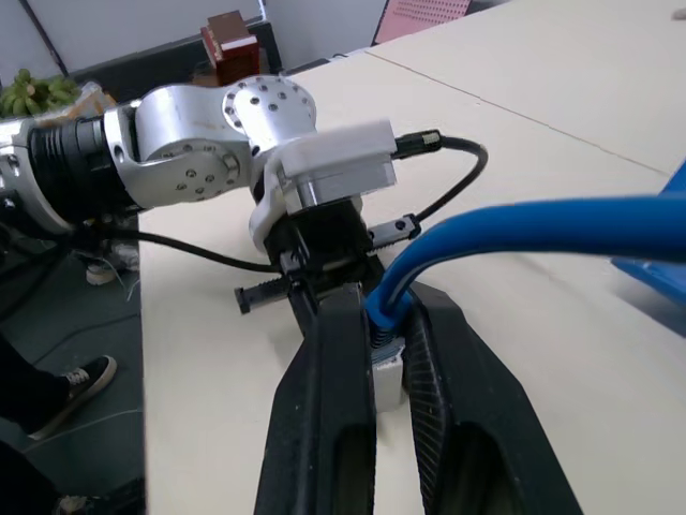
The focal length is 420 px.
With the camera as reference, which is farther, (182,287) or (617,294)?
(182,287)

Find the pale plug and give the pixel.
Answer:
[386,371]

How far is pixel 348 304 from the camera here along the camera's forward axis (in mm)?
80

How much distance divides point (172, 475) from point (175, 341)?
3.41 inches

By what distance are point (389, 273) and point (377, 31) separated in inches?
39.76

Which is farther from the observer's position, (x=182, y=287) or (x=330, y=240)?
(x=182, y=287)

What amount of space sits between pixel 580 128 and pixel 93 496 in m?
1.093

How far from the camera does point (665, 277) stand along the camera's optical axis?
0.654 feet

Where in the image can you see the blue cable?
(515, 231)

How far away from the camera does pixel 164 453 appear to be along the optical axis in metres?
0.215

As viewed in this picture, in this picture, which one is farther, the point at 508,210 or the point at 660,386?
the point at 660,386

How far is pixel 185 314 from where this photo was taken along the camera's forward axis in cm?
28.6

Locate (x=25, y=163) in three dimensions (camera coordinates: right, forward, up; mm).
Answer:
(-160, 212, 49)

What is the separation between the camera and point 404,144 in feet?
0.637

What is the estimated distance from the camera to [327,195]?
0.540ft

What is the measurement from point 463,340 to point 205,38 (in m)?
1.525

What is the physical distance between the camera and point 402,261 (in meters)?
0.070

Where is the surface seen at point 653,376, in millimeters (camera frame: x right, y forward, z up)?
(150, 200, -56)

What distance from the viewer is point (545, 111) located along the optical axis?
405 mm
